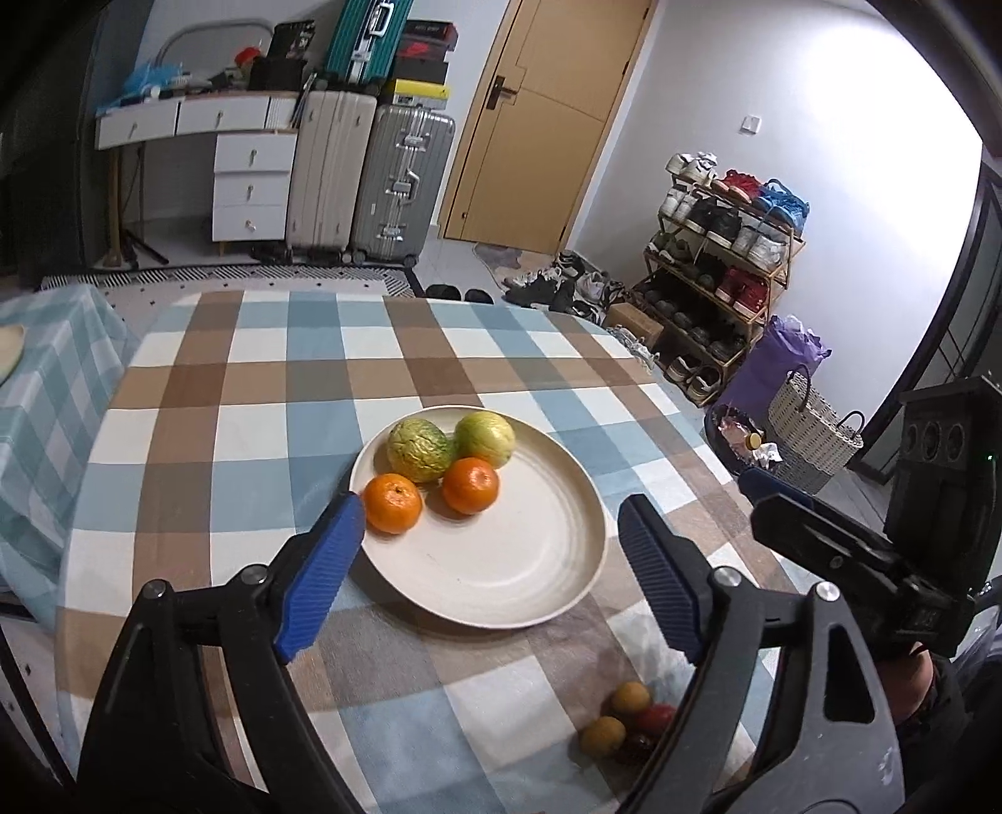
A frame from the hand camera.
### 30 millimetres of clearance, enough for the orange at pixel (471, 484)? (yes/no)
No

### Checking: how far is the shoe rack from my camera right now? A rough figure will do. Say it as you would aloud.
One thousand three hundred seventy-two millimetres

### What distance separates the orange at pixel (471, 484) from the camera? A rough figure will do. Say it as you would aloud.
Three hundred one millimetres

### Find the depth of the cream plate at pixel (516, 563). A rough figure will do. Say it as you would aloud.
Two hundred ninety-five millimetres

